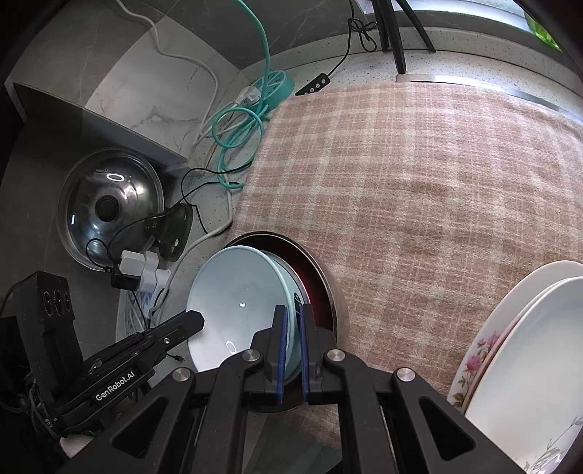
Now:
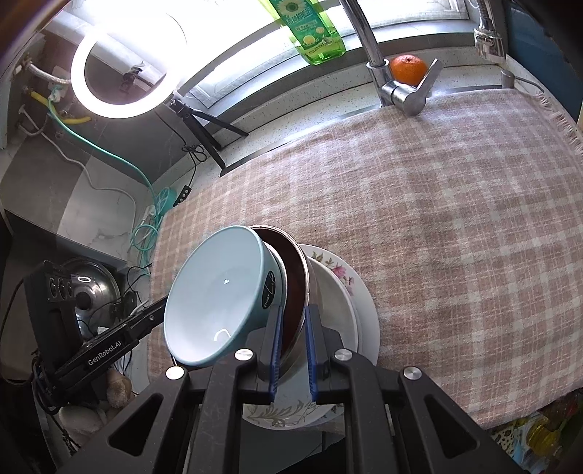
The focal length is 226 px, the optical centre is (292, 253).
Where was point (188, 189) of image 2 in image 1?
[326, 79]
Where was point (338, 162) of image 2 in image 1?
out of view
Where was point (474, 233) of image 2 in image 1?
out of view
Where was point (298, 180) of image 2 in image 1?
[565, 168]
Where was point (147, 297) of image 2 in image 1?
[218, 219]
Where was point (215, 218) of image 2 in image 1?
[431, 139]
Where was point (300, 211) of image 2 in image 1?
[576, 216]
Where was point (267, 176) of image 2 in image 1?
[523, 130]
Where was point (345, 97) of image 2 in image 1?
out of view
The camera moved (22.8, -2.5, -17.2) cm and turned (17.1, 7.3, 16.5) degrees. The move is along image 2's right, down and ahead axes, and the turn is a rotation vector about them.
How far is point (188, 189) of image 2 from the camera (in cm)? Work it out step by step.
In image 1: (326, 79)
Lens distortion: too large to triangulate
Estimated depth: about 55.4 cm
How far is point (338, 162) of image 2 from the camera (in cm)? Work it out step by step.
In image 1: out of view, so can't triangulate
Estimated depth: about 28.8 cm
